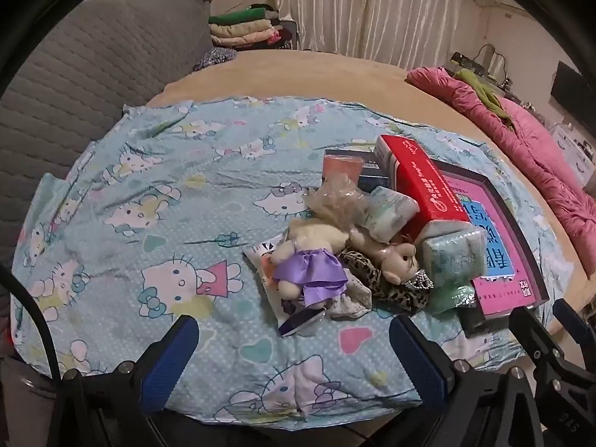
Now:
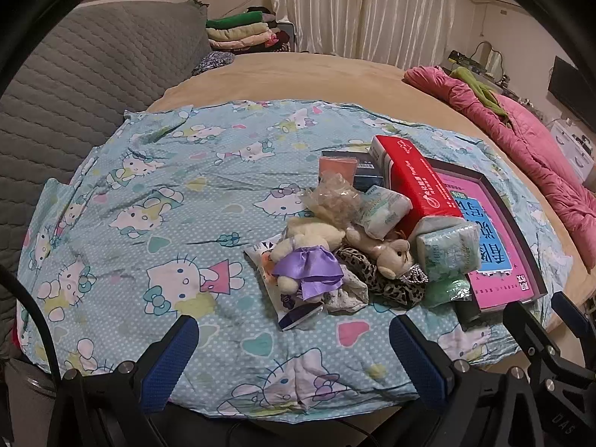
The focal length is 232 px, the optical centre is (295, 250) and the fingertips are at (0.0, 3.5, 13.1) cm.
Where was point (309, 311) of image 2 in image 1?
[311, 317]
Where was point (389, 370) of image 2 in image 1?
[392, 378]
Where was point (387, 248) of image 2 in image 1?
[392, 252]
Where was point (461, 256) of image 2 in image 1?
[467, 262]
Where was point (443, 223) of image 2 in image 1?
[451, 228]
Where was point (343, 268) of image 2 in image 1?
[346, 272]
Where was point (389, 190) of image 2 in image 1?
[396, 192]
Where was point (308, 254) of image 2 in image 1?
[311, 258]
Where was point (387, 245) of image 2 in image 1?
[392, 249]
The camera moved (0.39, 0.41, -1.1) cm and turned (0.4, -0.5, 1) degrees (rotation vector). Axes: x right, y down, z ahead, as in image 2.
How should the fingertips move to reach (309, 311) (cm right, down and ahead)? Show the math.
Same point in image 1: (311, 317)
Lens distortion: small
With the camera's turn undone = (311, 317) rotated by (-0.4, 0.5, -1) degrees = (314, 318)
Parallax in y = 318 − 311 = 7 px, too small to triangulate
Depth ≈ 21.9 cm
Right of the camera ≈ 1.4 cm
Down from the camera ≈ 5.9 cm
From the fingertips = (right, down, depth) − fingertips = (1.4, 5.9, 21.9) − (0.0, 3.5, 13.1) = (1.4, 2.4, 8.8) cm
Between the fingers? no
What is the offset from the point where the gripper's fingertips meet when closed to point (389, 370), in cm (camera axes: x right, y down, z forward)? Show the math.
Same point in image 1: (392, 378)
Lens distortion: too large to triangulate
Depth ≈ 20.6 cm
Right of the camera ≈ 9.9 cm
Down from the camera ≈ 12.6 cm
From the fingertips = (right, down, depth) − fingertips = (9.9, 12.6, 20.6) − (0.0, 3.5, 13.1) = (9.9, 9.1, 7.5) cm
Between the fingers? no
